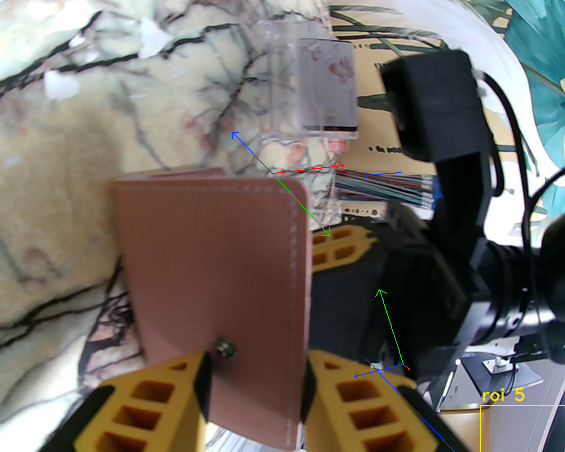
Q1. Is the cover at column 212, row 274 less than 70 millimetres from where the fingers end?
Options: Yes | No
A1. Yes

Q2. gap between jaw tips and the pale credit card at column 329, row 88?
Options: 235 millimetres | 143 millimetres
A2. 235 millimetres

